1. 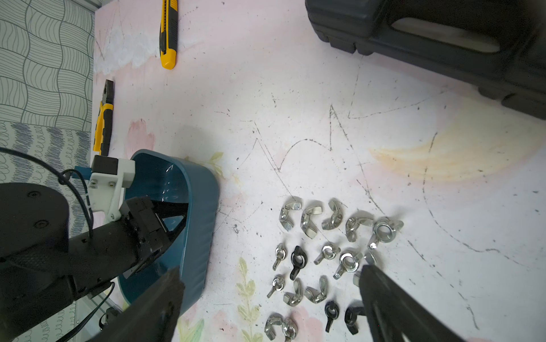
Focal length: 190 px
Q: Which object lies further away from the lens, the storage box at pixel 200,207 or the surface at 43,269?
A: The storage box at pixel 200,207.
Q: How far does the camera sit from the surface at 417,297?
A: Roughly 0.187 m.
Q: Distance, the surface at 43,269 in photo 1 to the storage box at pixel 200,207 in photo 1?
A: Roughly 0.143 m.
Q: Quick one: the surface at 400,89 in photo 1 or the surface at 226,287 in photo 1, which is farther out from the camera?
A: The surface at 226,287 in photo 1.
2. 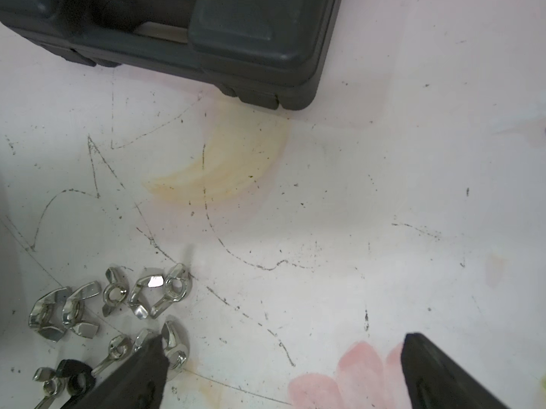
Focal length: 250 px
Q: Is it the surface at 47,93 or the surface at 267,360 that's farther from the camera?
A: The surface at 47,93.
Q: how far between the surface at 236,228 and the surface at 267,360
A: Roughly 0.090 m.
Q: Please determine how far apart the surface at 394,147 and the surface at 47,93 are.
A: Roughly 0.293 m.
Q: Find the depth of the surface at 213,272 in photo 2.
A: Roughly 0.192 m.
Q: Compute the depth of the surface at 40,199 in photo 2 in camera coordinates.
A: Roughly 0.223 m.
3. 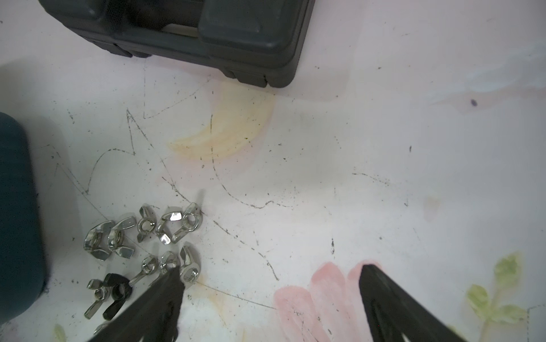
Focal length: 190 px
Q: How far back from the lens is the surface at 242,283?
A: Roughly 0.182 m.
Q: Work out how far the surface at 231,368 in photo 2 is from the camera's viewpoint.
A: Roughly 0.184 m.
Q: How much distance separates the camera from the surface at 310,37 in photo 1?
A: Roughly 0.238 m.
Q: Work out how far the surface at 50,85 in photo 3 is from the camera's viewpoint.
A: Roughly 0.238 m.
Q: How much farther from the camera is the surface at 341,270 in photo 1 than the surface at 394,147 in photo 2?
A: 0.034 m.
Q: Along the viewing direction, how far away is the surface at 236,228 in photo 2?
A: Roughly 0.191 m.
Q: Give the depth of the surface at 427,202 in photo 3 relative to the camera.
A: Roughly 0.162 m.
